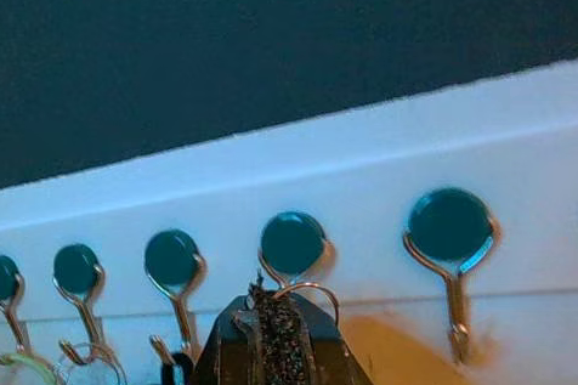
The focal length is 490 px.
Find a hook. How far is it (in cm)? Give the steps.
Position in the image: (290, 258)
Edge pixels: (263, 267), (318, 223)
Apparent size = sqrt((318 - 263)^2 + (267 - 223)^2) = 70 px
Real size ≈ 2.1 cm
Depth = focal length * real size / apparent size = 490 * 2.1 / 70 = 14.7 cm
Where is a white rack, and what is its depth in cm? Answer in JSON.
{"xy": [510, 148], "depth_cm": 11.6}
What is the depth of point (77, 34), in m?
0.171
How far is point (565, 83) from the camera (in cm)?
11.0
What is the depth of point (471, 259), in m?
0.122
